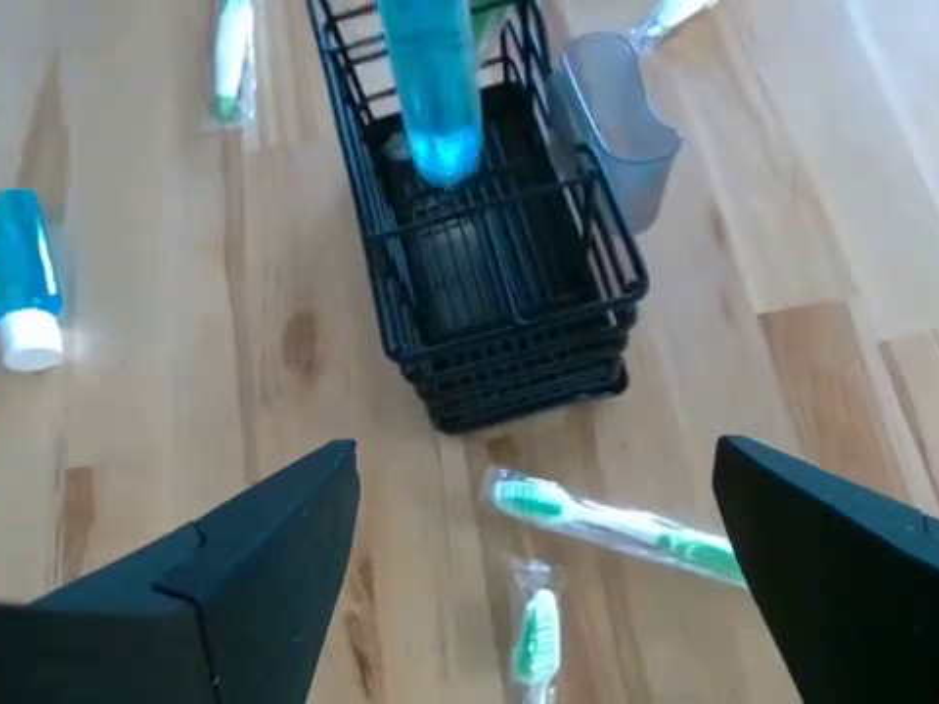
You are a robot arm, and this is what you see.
Query: When listing objects in order starting from the image's right edge, does the bottle seen at column 8, row 237 come before or after the gripper?
a: after b: before
Result: a
Query: If the robot turned its wrist camera as little as possible so that the bottle seen at column 8, row 237 ended up dead centre, would it turn right or left?
a: left b: right
Result: a
